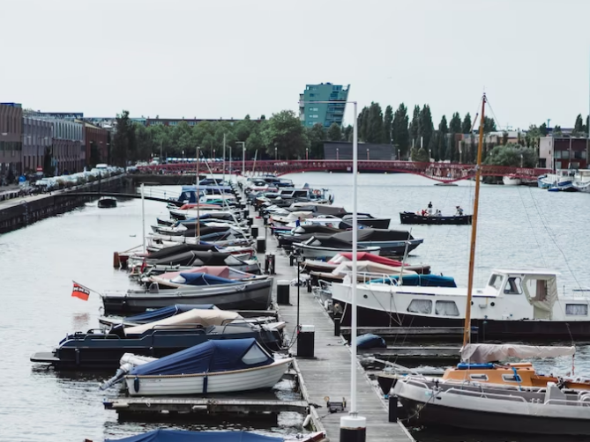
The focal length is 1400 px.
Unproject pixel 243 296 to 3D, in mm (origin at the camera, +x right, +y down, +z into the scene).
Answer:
(-2248, 3317, 61521)

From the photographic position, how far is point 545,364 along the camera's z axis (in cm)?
5410

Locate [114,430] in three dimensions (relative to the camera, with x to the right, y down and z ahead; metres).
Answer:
(-5.26, 6.12, 40.70)

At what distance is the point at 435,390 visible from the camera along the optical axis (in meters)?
39.8

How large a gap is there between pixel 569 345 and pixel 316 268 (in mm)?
20800

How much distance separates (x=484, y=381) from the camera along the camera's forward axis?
40.8 metres

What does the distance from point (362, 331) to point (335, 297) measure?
483 cm

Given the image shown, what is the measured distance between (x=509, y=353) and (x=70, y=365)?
15979 mm

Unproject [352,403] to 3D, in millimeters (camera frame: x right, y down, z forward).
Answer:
(1336, 4262, 32571)

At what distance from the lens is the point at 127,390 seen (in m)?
44.9

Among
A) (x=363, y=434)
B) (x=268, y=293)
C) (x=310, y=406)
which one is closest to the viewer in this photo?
(x=363, y=434)

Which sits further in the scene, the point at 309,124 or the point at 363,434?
the point at 309,124

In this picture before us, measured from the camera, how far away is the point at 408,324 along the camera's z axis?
57.6 metres

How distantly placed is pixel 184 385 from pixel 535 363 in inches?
664

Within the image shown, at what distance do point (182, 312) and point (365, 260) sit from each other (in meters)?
20.7

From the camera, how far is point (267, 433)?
4037 cm

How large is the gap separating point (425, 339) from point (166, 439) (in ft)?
84.6

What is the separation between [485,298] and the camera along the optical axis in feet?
186

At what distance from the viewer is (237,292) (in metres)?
61.5

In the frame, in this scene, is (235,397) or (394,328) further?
(394,328)

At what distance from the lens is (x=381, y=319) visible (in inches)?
2274

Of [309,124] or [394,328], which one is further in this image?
[394,328]

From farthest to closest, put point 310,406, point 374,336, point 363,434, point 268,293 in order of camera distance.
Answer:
1. point 268,293
2. point 374,336
3. point 310,406
4. point 363,434
